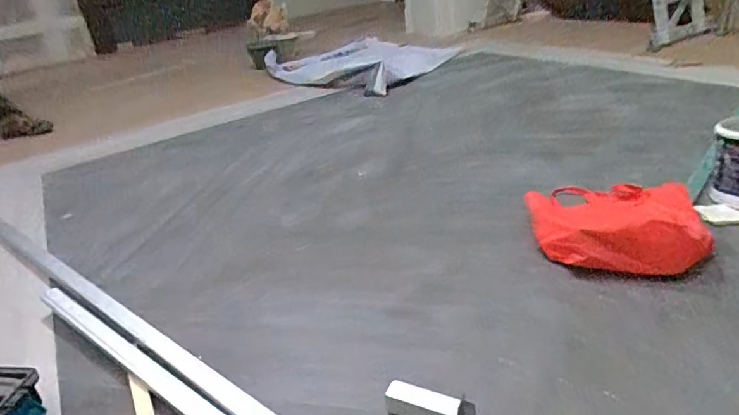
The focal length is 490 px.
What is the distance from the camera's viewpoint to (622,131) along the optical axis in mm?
1627

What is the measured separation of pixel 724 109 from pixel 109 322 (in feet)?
5.944

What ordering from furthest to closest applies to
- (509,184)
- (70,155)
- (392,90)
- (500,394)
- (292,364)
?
(392,90) → (70,155) → (509,184) → (292,364) → (500,394)

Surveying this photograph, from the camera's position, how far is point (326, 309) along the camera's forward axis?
100.1 centimetres

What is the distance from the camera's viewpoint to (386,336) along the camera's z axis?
94.0cm

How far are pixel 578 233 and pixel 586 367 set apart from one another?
301 mm

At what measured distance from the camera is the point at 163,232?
137.9 cm

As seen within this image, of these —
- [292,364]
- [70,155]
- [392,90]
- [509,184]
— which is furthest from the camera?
[392,90]

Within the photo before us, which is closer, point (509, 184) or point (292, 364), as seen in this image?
point (292, 364)

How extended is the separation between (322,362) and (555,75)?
6.455 feet

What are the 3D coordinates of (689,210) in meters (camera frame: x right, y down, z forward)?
(0.706, 0.008, 1.079)

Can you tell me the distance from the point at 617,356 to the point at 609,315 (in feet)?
0.322

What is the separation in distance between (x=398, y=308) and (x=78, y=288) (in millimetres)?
759

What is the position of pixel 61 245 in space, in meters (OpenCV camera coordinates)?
(-1.055, 0.131, 1.668)

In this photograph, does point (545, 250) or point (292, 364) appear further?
point (545, 250)

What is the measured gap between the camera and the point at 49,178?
1858 millimetres

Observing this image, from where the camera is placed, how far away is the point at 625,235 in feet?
3.412

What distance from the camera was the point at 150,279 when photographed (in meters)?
1.272

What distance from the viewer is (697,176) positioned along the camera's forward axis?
1259 mm

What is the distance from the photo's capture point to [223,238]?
4.520 ft

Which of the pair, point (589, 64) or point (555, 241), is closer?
point (555, 241)

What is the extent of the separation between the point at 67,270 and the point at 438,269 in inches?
37.11

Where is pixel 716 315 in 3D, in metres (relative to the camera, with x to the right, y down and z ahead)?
(0.635, 0.199, 0.894)
